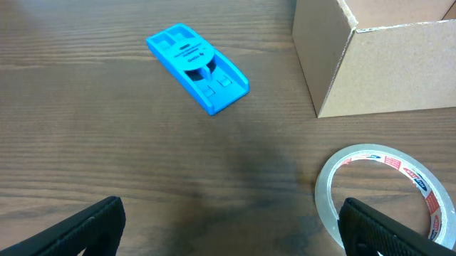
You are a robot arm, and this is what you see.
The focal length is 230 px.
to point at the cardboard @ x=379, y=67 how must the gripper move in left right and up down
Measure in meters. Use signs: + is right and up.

[+0.114, +0.037]

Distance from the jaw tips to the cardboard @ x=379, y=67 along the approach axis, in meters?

0.105

